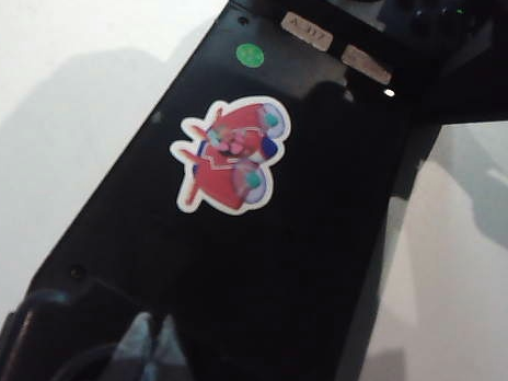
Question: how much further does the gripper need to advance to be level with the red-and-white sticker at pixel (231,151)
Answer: About 6.7 cm

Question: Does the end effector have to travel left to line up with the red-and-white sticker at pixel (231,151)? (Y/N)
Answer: N

